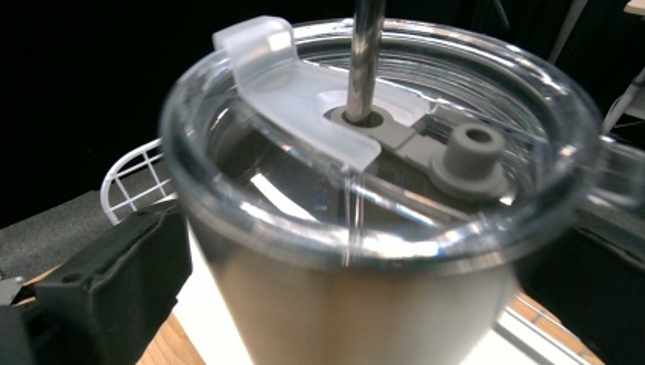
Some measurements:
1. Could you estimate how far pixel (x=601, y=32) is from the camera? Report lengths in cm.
161.2 cm
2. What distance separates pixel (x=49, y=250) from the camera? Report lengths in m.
1.294 m
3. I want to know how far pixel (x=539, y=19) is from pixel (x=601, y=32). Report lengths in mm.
288 mm
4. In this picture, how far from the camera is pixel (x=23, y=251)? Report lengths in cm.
128.5 cm
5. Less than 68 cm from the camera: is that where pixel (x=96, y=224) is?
No
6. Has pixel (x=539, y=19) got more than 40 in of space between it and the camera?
Yes
